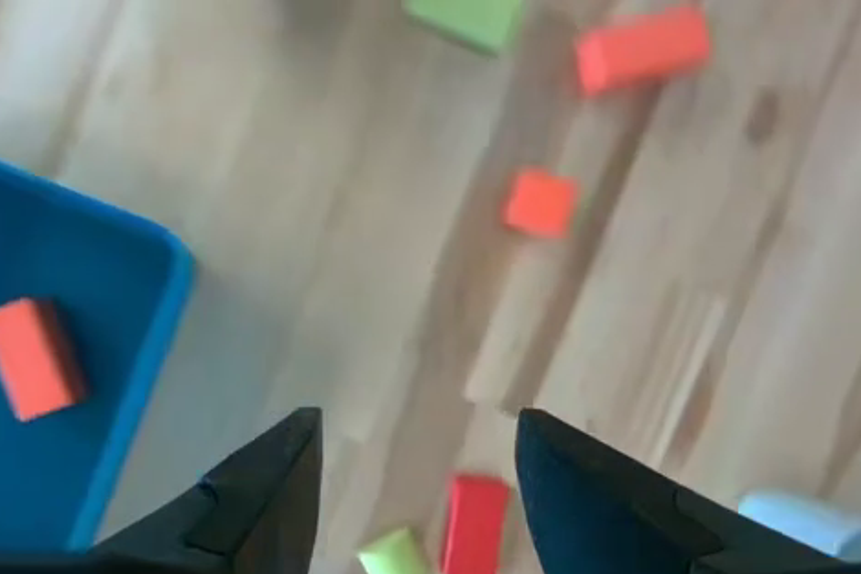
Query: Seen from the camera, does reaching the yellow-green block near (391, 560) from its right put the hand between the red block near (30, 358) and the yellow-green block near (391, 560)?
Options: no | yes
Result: no
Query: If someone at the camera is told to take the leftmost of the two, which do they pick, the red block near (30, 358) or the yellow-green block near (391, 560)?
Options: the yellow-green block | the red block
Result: the red block
